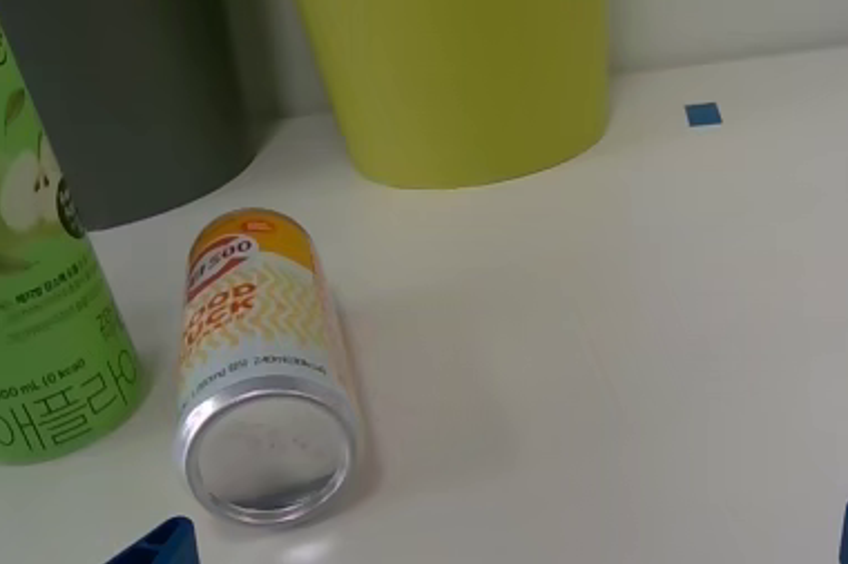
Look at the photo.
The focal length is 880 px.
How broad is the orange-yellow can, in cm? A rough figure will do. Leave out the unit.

5

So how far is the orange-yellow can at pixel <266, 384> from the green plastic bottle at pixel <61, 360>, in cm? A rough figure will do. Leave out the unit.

10

